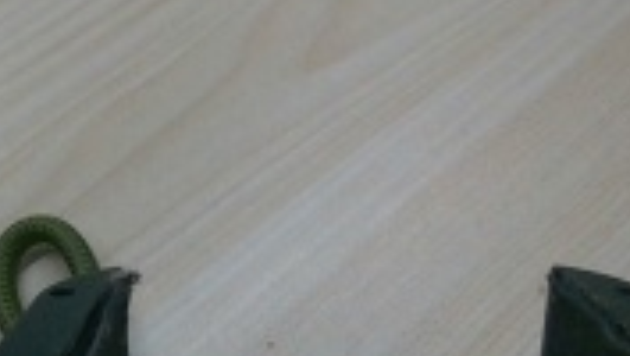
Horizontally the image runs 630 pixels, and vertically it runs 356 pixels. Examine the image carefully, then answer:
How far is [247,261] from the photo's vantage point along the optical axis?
198 millimetres

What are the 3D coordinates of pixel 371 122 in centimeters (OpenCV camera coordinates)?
(1.6, -1.5, 22.6)

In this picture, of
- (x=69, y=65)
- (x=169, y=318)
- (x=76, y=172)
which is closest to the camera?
(x=169, y=318)

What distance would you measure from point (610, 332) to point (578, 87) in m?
0.165

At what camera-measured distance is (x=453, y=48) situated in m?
0.245

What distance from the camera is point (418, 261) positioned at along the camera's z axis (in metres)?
0.202

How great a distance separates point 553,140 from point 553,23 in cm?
4.7

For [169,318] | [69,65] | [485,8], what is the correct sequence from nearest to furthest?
[169,318], [69,65], [485,8]

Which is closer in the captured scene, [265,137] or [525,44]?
[265,137]

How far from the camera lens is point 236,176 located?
0.213m

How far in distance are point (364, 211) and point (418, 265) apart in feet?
0.068

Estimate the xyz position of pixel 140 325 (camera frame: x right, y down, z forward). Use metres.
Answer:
(-0.043, 0.036, 0.186)

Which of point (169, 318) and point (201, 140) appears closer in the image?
point (169, 318)

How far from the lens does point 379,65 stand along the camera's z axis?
0.239 meters

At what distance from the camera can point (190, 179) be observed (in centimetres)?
21.1

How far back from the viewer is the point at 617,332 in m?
0.086

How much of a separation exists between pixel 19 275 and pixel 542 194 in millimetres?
141

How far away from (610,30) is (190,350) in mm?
167

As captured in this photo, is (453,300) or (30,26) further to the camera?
(30,26)

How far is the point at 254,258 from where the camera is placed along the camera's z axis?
19.9cm

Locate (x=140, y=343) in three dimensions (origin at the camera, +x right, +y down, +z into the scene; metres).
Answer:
(-0.043, 0.040, 0.183)

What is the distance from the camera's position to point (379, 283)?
198mm

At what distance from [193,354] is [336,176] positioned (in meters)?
0.064
